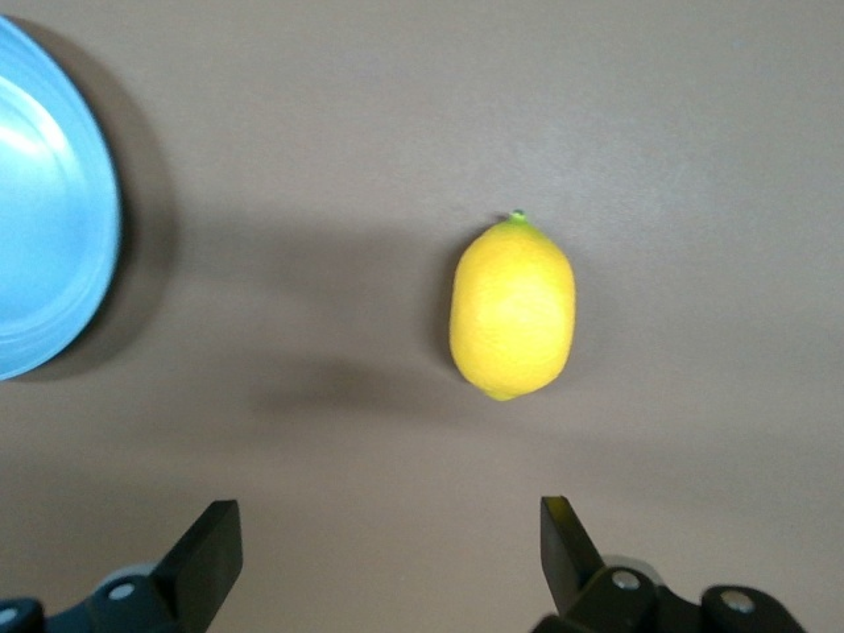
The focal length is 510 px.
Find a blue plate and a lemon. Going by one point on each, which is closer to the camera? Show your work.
Blue plate: at (60, 198), depth ≈ 27.0 cm
Lemon: at (511, 330), depth ≈ 22.6 cm
Depths: 22.6 < 27.0
Closer to the camera: lemon
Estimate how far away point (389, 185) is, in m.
0.273
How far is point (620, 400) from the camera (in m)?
0.294
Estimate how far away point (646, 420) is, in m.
0.296
